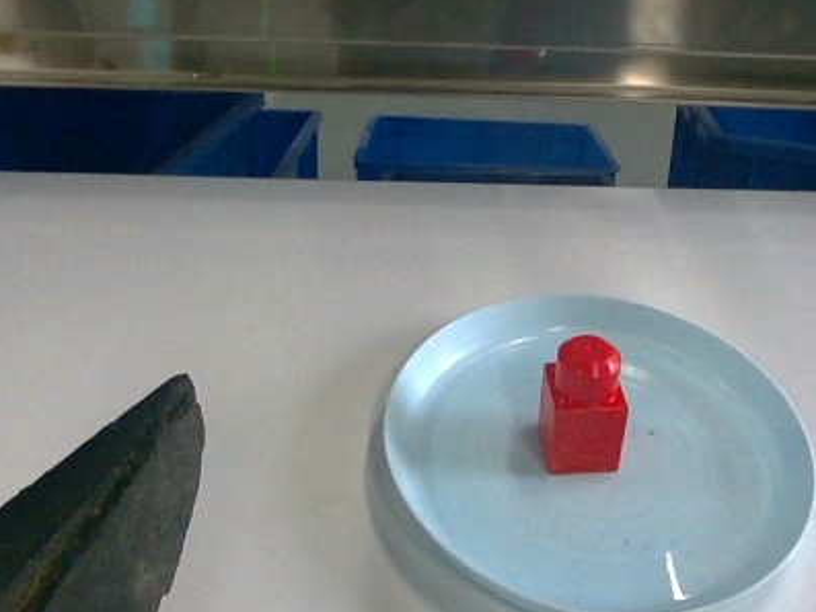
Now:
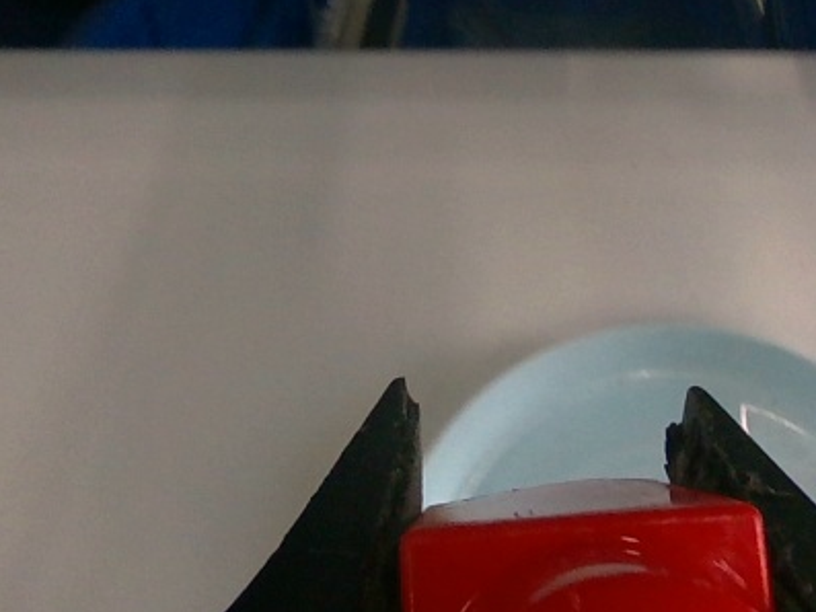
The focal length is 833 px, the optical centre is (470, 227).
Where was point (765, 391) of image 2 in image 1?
[636, 337]
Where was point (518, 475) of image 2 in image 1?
[477, 381]
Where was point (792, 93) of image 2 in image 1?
[653, 205]
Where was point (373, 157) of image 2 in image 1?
[367, 231]
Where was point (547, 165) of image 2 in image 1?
[489, 237]
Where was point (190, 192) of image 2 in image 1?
[237, 247]
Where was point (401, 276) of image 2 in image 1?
[391, 290]
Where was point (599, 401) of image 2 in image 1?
[530, 345]
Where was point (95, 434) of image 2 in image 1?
[174, 368]
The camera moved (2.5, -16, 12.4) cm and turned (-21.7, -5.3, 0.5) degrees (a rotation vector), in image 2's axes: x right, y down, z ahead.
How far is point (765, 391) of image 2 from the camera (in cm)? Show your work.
Same point in image 1: (636, 337)
Lens distortion: small
Without the rotation = (636, 337) rotated by (21.7, 5.3, -0.5) degrees = (723, 13)
Disparity in y = 13 − 391 = -378 px
Pixels from centre = 13 − 227 = -214 px
Depth = (focal length × move down − pixels from centre × move ahead) ÷ disparity = (833 × (-16) − (-214) × 12.4) ÷ (-378) = (-13328 − (-2653.6)) ÷ (-378) = -10674.4 ÷ (-378) = 28.2 cm
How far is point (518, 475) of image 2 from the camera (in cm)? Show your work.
Same point in image 1: (477, 381)
Lens distortion: small
Without the rotation = (477, 381) rotated by (21.7, 5.3, -0.5) degrees = (555, 61)
Disparity in y = 61 − 475 = -414 px
Pixels from centre = 61 − 227 = -166 px
Depth = (focal length × move down − pixels from centre × move ahead) ÷ disparity = (833 × (-16) − (-166) × 12.4) ÷ (-414) = (-13328 − (-2058.4)) ÷ (-414) = -11269.6 ÷ (-414) = 27.2 cm
